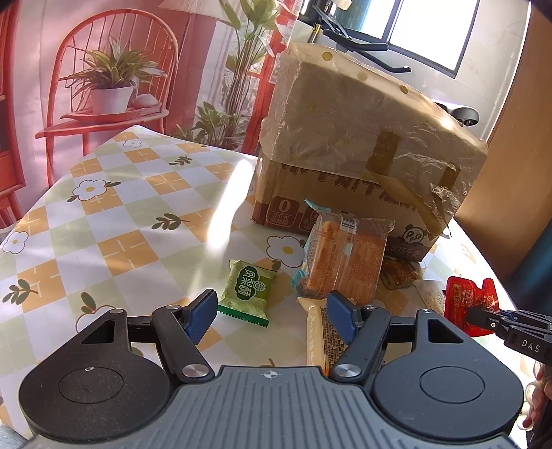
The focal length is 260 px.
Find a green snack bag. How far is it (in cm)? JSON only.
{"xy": [244, 296], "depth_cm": 22.9}
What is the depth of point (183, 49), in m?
0.632
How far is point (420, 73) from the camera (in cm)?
96.0
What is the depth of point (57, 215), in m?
0.249
